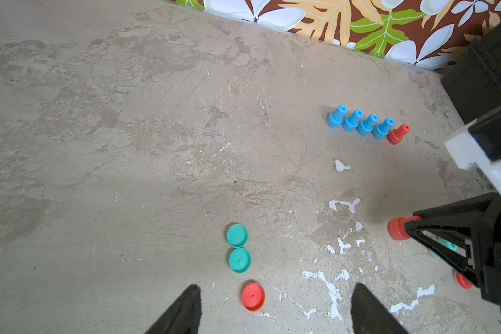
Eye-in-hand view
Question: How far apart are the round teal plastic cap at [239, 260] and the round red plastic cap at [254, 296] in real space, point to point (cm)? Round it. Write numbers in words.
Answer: four centimetres

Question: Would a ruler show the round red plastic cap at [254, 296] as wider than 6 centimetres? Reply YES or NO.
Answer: NO

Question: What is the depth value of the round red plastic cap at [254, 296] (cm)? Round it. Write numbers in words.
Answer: twenty-five centimetres

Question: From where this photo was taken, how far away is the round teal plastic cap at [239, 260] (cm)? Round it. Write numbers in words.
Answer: twenty-six centimetres

